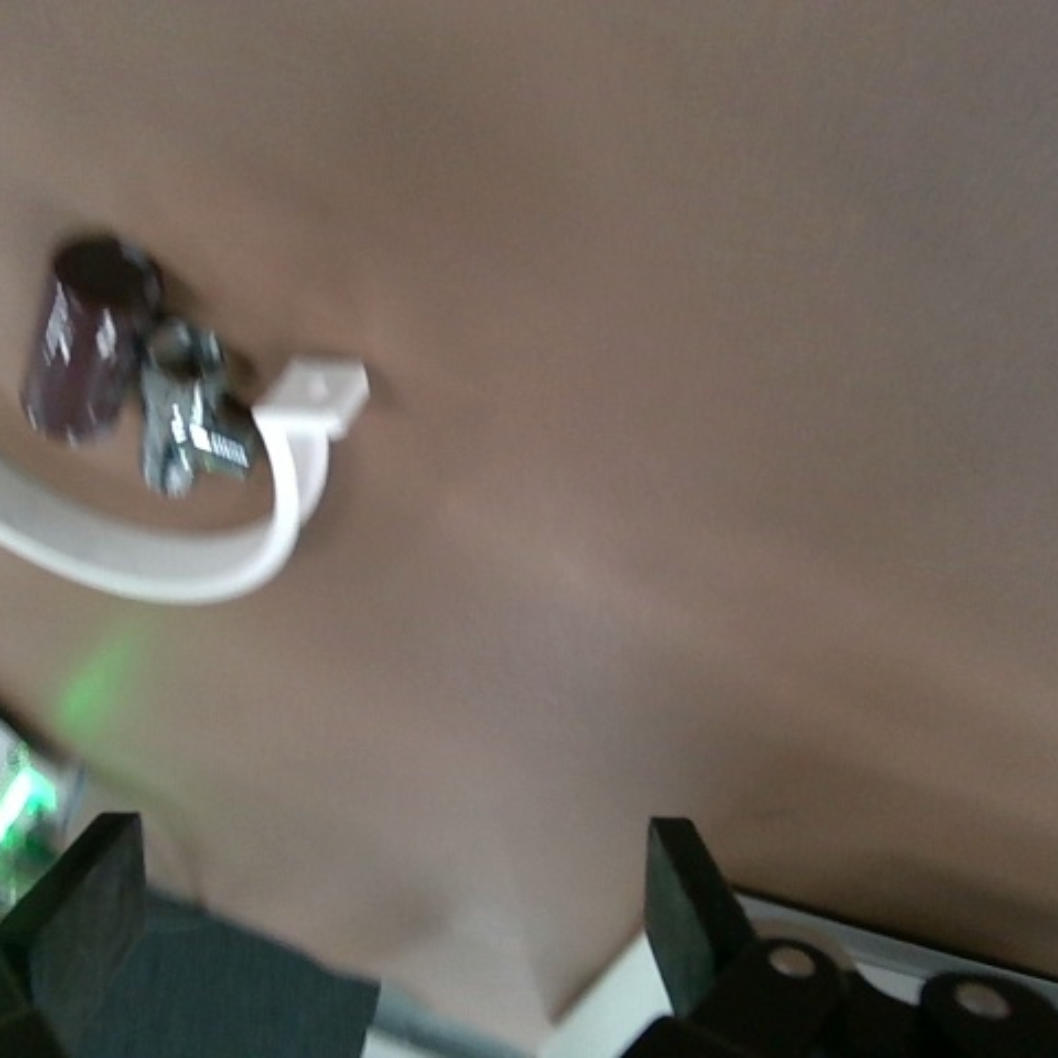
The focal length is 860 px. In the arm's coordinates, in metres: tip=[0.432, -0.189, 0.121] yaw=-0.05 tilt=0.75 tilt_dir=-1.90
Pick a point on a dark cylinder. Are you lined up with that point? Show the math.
Dark cylinder: pixel (89, 331)
Where the gripper would land if it went straight down: (520, 437)
Gap right in the image: about -0.113 m
Gap up in the image: about 0.037 m
Image right, in the arm's axes = (cos(yaw), sin(yaw)) = (cos(-0.05), sin(-0.05)) = (0.999, -0.050)
Image up, in the arm's axes = (-sin(yaw), cos(yaw)) = (0.050, 0.999)
Move = gap right * image right + gap up * image up = -0.113 * (0.999, -0.050) + 0.037 * (0.050, 0.999) = (-0.111, 0.043) m
Goal = tip + move = (0.432, -0.189) + (-0.111, 0.043) = (0.321, -0.146) m
Distance to move = sqrt((-0.111)^2 + 0.043^2) = 0.119 m
Lined up (within 0.02 m)? 0.119 >= 0.02, so no
